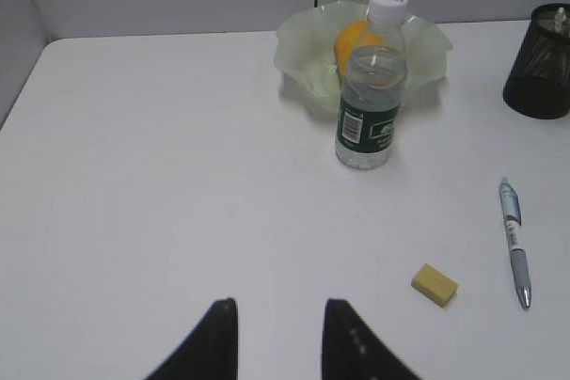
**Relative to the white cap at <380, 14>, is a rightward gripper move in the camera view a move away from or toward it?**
toward

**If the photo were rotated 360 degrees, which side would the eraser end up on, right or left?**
right

